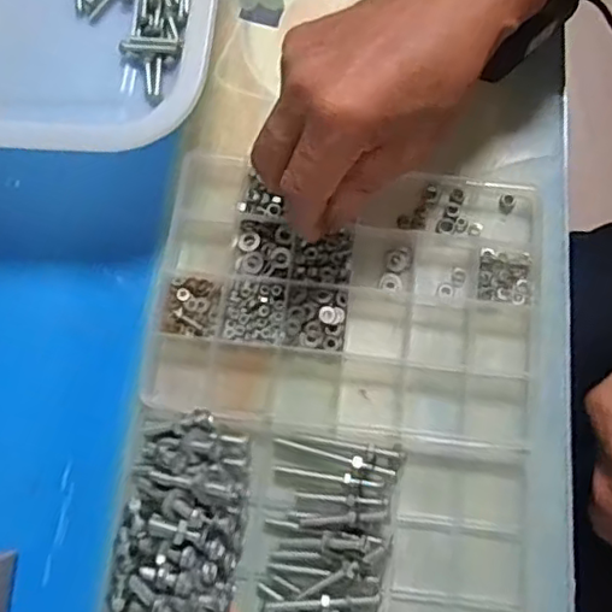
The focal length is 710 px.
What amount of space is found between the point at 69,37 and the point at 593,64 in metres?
0.65

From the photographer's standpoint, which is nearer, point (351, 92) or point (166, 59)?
point (351, 92)

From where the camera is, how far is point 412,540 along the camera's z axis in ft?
1.15

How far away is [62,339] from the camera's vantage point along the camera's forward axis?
1.273 ft

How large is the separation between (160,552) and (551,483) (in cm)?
18.2

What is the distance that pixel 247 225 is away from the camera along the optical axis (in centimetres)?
37.2

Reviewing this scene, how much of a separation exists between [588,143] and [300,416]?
2.103ft

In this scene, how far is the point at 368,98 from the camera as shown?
27.4 centimetres

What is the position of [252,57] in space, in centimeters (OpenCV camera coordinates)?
(-3.1, -14.5, 39.5)

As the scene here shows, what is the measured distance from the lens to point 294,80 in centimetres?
28.8

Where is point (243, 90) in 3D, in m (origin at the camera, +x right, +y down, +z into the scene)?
(-0.035, -0.124, 0.392)

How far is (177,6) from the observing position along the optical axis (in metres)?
0.39

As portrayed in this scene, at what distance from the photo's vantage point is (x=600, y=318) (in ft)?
1.42

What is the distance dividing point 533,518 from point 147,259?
23.1 centimetres

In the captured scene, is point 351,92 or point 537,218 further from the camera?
point 537,218

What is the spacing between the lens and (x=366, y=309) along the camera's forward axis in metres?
0.37

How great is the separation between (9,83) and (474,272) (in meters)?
0.28

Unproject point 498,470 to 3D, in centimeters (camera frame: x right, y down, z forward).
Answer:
(9.4, 7.7, 35.8)

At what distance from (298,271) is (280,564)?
0.13 m

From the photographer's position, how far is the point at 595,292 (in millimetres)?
435
